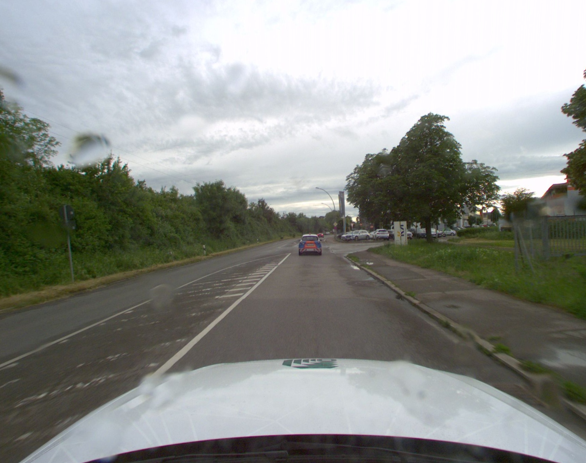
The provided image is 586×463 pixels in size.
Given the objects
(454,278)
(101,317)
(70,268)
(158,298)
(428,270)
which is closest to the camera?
(101,317)

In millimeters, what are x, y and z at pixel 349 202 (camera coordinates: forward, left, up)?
(30370, -5326, 2593)

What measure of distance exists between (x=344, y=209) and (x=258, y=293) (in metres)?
53.0

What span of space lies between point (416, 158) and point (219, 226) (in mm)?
25259

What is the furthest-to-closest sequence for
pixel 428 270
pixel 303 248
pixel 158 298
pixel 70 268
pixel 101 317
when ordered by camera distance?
pixel 303 248, pixel 70 268, pixel 428 270, pixel 158 298, pixel 101 317

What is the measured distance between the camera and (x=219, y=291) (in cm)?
913

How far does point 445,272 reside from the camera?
415 inches

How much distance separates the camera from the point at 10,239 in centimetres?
1391

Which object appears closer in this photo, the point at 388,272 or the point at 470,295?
the point at 470,295

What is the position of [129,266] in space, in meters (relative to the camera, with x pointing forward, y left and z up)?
(18.56, 8.96, -1.90)

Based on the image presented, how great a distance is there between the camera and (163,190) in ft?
126

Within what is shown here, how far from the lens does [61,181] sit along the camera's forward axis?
20.8m

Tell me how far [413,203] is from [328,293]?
18.7 meters

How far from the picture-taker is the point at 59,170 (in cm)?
2167

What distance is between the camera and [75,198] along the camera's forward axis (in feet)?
64.3

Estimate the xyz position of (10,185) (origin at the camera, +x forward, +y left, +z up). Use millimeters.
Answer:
(16898, 13898, 2218)

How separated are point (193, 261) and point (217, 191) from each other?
19.7 metres

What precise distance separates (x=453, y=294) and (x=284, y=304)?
3.83 meters

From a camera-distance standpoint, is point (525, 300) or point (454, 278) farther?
point (454, 278)

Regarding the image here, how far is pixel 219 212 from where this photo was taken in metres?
41.9

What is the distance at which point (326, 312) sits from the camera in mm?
6328

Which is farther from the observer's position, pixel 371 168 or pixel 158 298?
pixel 371 168

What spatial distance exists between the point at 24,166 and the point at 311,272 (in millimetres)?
17011
